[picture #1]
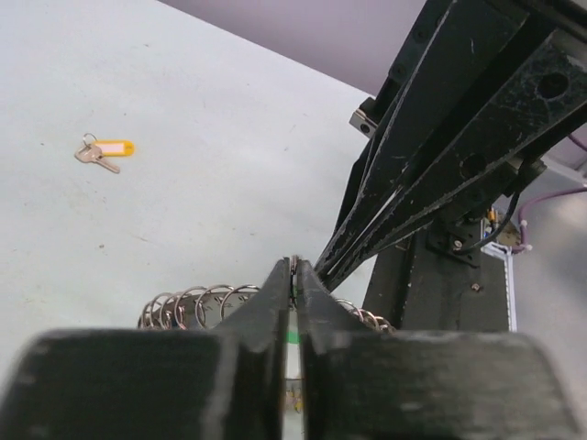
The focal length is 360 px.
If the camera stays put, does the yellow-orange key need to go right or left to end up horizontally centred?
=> right
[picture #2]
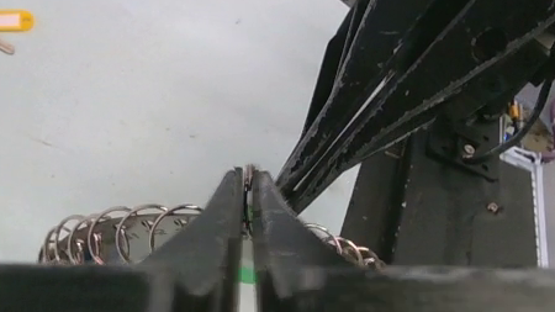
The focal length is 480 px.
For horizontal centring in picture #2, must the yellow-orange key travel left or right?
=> right
